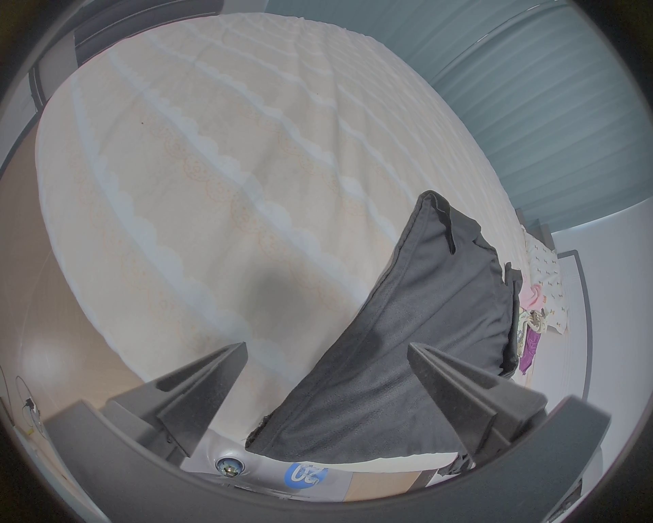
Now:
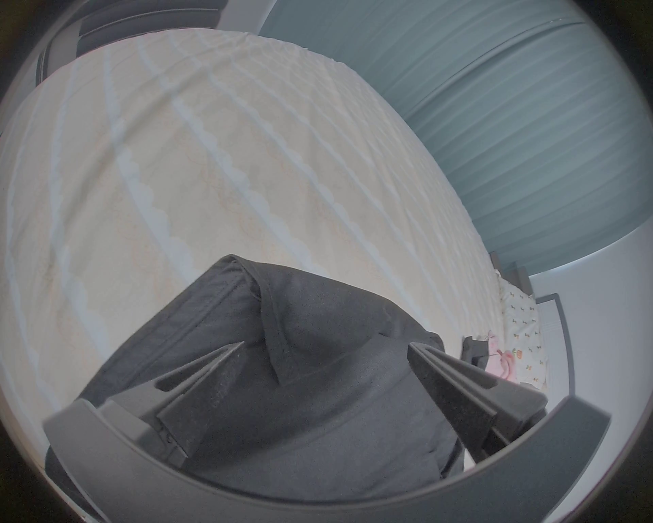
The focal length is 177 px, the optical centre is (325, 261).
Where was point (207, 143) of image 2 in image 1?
[382, 126]
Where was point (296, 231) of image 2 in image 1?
[435, 182]
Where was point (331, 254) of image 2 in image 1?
[448, 196]
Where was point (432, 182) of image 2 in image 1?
[469, 147]
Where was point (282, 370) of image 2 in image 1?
[452, 247]
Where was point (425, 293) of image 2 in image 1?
[483, 226]
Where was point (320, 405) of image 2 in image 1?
[464, 269]
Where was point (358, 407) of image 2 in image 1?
[474, 277]
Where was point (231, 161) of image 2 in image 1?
[398, 140]
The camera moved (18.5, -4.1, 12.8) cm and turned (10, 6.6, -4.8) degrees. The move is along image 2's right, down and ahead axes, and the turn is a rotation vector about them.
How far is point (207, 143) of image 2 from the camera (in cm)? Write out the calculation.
Match in image 1: (382, 126)
Lens distortion: too large to triangulate
Depth by eye ≈ 12.9 cm
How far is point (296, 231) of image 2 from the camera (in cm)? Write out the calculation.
Match in image 1: (435, 182)
Lens distortion: too large to triangulate
Depth by eye ≈ 15.8 cm
